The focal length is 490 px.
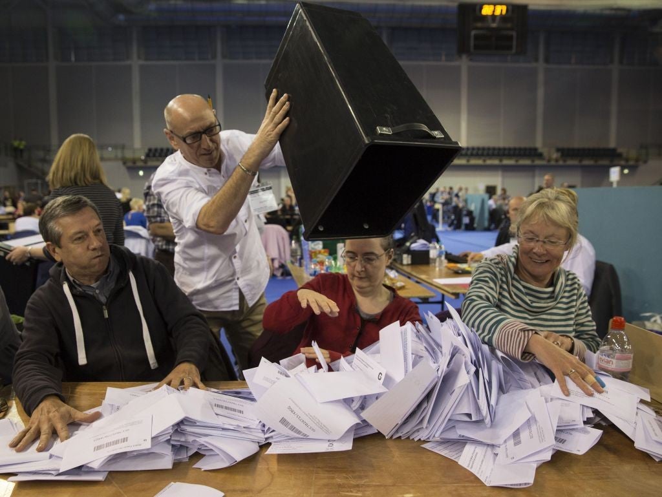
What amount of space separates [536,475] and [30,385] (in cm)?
121

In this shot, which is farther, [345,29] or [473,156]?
[473,156]

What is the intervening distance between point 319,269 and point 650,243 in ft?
7.68

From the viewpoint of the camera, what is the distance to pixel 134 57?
15.9m

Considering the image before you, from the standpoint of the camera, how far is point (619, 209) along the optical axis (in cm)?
372

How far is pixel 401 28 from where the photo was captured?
16531 millimetres

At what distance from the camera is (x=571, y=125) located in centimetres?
1717

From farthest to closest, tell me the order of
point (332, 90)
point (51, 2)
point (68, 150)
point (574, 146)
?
point (574, 146)
point (51, 2)
point (68, 150)
point (332, 90)

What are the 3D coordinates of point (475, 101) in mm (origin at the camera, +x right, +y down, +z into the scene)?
(5012, -5090, 16938)

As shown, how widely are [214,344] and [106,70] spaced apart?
17.0 m

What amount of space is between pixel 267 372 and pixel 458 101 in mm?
17289

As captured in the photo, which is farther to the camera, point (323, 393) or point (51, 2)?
point (51, 2)

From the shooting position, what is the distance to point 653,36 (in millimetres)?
16359

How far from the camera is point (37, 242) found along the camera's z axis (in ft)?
9.69

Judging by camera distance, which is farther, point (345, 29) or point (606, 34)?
point (606, 34)

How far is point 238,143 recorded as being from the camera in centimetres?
191

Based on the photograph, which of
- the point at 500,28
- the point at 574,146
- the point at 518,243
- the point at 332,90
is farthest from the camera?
the point at 574,146

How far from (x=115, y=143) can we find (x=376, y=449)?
17343 millimetres

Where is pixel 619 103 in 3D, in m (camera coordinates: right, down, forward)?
(10.15, -5.12, 17.17)

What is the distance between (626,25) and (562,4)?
20.2ft

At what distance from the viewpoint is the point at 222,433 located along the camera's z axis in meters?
1.04

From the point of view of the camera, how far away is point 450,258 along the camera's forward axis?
4.29 metres

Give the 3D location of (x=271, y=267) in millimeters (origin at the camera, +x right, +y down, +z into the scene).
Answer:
(-835, 265, 6891)
